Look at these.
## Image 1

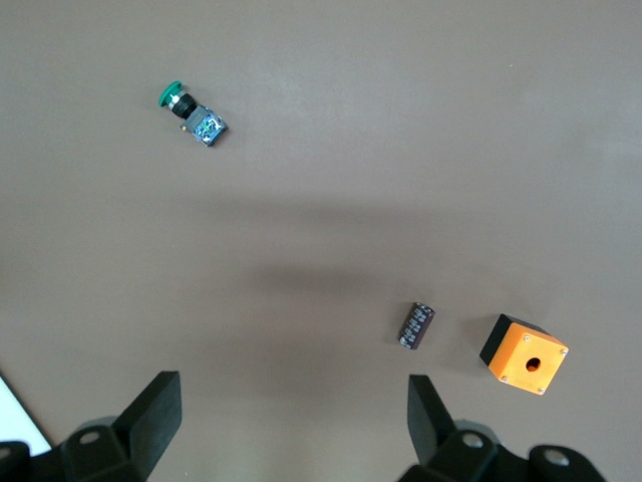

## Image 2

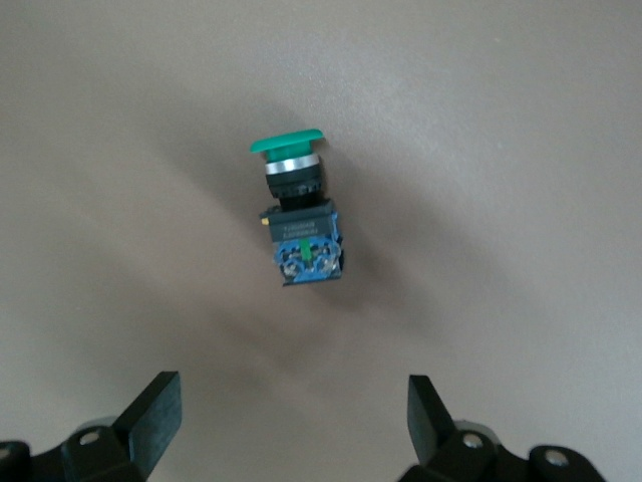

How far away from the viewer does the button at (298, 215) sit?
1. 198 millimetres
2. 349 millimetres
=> 1. 198 millimetres
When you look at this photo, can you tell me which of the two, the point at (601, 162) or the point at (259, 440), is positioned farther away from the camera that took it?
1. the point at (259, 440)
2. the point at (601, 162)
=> 1. the point at (259, 440)
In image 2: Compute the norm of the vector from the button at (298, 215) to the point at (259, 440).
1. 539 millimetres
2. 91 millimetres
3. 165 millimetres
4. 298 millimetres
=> 3. 165 millimetres
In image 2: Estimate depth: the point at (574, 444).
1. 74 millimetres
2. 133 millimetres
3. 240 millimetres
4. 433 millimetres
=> 3. 240 millimetres
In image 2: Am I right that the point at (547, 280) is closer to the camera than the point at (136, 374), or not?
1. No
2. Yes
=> 2. Yes
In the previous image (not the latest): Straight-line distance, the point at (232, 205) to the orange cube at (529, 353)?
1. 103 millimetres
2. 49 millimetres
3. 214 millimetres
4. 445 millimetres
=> 4. 445 millimetres
